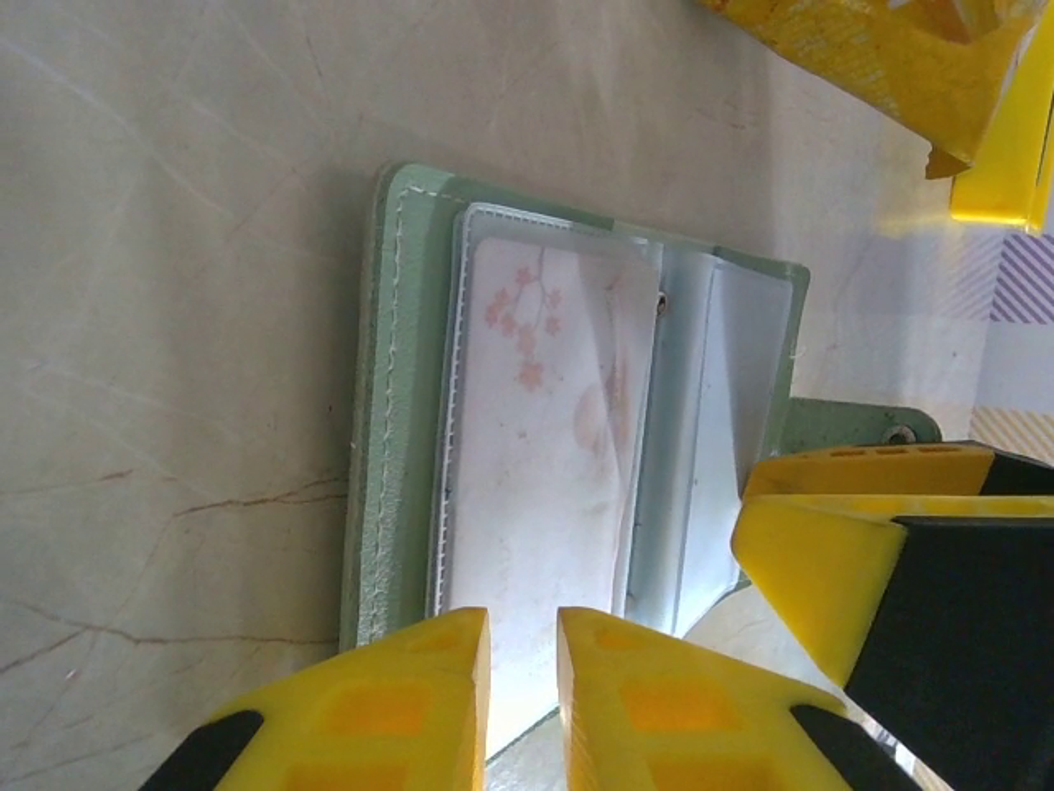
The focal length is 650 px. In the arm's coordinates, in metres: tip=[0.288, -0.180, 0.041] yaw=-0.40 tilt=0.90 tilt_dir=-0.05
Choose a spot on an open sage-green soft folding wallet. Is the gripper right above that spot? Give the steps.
Open sage-green soft folding wallet: pixel (387, 412)
Going straight down, the gripper lands at: (459, 614)
Gap right in the picture ≈ -0.012 m
Gap up in the picture ≈ 0.034 m
Picture right, in the arm's axes = (cos(yaw), sin(yaw)) = (cos(-0.40), sin(-0.40)) = (0.921, -0.389)
Picture up, in the arm's axes = (-sin(yaw), cos(yaw)) = (0.389, 0.921)
Move = gap right · picture right + gap up · picture up = -0.012 · (0.921, -0.389) + 0.034 · (0.389, 0.921) = (0.002, 0.036) m
New position = tip + move = (0.288, -0.180) + (0.002, 0.036) = (0.290, -0.144) m
Length of the move = √(0.002² + 0.036²) = 0.036 m
Lined up (within 0.02 m)? 0.036 ≥ 0.02, so no
